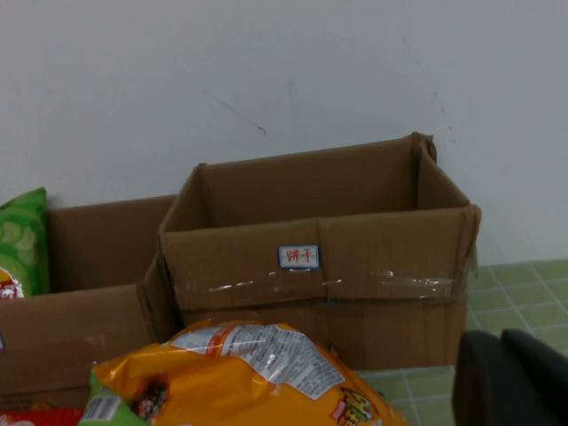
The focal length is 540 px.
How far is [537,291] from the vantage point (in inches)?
25.69

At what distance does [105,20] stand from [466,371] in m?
0.603

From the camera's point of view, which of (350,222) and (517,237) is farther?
(517,237)

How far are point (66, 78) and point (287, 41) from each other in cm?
26.3

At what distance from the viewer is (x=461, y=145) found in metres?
0.658

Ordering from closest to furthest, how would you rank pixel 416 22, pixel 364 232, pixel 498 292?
pixel 364 232 → pixel 416 22 → pixel 498 292

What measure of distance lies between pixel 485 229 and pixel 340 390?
0.419 meters

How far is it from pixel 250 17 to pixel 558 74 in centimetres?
35.3

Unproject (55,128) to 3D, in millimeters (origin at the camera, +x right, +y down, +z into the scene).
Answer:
(-279, -120, 666)

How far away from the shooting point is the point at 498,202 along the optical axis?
68.6cm

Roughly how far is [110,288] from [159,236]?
65 millimetres

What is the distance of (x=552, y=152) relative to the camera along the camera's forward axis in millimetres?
655

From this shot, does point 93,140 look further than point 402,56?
Yes

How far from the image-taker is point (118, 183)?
704 mm

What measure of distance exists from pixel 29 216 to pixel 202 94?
0.259 meters

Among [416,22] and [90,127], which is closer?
[416,22]

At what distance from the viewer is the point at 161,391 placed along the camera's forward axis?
41.6cm

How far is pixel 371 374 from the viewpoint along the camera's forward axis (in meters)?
0.564

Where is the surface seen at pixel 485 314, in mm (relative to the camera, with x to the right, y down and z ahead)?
(234, 103, 626)

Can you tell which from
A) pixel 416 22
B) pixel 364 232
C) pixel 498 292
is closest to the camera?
pixel 364 232

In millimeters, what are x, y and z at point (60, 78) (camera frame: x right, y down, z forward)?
(-259, -172, 635)

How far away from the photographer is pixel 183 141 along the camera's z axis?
0.672 meters

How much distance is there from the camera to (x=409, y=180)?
2.149ft
